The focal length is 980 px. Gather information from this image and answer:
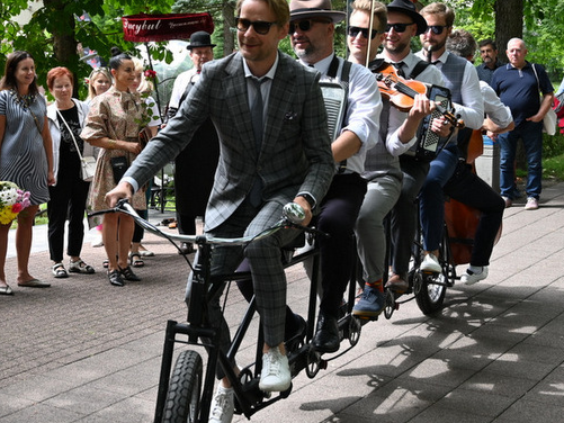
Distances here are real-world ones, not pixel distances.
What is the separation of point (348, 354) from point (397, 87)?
1.76 m

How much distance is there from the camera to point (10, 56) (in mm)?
8759

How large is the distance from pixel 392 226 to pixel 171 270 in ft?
12.0

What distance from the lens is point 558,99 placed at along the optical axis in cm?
1483

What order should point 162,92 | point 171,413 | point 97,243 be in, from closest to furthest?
1. point 171,413
2. point 97,243
3. point 162,92

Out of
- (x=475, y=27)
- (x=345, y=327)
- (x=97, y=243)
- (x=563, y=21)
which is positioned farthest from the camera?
(x=475, y=27)

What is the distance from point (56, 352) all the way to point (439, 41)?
141 inches

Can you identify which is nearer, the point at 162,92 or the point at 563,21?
the point at 162,92

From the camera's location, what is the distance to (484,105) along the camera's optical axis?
25.6 ft

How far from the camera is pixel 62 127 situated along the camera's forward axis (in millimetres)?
9537

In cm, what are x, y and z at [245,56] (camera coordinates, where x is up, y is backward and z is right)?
(72, -452, -17)

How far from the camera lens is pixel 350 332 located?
564 cm

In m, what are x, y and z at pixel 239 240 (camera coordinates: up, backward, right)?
(-0.11, -3.90, -0.17)

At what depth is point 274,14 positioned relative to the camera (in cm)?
451

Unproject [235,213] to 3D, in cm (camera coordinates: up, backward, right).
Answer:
(-1, -464, -22)

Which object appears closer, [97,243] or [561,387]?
[561,387]

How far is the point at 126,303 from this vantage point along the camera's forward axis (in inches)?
323

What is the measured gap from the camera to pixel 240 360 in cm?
589

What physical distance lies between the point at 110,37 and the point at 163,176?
81.8 inches

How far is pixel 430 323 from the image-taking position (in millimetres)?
7203

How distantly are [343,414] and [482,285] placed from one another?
3.58 m

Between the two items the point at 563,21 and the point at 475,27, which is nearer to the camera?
the point at 563,21

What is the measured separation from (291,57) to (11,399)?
2.52 metres
